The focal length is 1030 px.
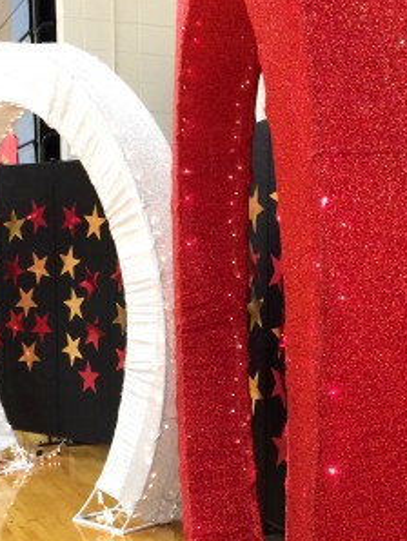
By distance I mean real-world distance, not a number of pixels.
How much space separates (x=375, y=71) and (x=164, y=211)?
258 centimetres

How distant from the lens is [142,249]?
14.7ft

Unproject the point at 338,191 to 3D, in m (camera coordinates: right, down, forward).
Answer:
(0.25, -0.15, 1.96)

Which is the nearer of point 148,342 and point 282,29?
point 282,29

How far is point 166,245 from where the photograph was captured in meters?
4.48

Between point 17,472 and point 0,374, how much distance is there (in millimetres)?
993

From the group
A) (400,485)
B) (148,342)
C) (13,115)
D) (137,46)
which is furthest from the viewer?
(137,46)

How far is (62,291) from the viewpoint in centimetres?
618

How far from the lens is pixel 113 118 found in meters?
4.68

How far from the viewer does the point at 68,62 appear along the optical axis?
4976mm

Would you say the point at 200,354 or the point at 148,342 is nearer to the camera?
the point at 200,354

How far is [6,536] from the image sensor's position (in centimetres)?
466

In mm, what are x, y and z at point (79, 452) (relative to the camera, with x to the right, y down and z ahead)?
(-794, 1159, 6461)

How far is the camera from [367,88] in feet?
6.46

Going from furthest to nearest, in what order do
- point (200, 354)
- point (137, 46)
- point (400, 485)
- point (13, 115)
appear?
point (137, 46) → point (13, 115) → point (200, 354) → point (400, 485)

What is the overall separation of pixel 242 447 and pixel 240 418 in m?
0.12

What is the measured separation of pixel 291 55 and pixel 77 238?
4.04 m

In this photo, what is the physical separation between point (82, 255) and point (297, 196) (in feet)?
13.2

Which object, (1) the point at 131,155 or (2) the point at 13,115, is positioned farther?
(2) the point at 13,115

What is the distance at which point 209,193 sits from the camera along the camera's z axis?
3.58m

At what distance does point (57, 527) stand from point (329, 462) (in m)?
3.09

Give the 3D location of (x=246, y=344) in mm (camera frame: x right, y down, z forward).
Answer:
(155, 268, 3727)

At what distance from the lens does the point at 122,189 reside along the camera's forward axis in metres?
4.55
